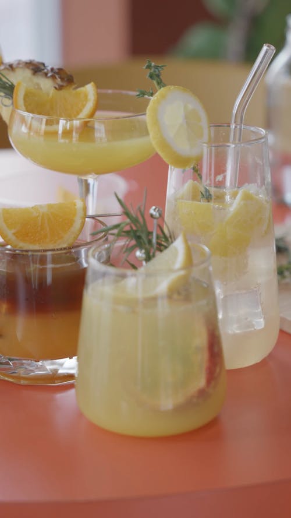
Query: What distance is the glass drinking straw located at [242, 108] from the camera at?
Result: Seen from the camera, the glass drinking straw located at [242, 108] lies at a depth of 70.6 centimetres.
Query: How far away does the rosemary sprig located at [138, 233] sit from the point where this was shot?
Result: The rosemary sprig located at [138, 233] sits 63.6 centimetres from the camera.
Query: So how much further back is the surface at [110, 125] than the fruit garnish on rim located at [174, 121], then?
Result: Measured from the camera, the surface at [110, 125] sits behind the fruit garnish on rim located at [174, 121] by 12.1 centimetres.
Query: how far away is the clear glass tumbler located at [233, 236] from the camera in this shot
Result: The z-distance from the camera to the clear glass tumbler located at [233, 236] is 67.5 centimetres.
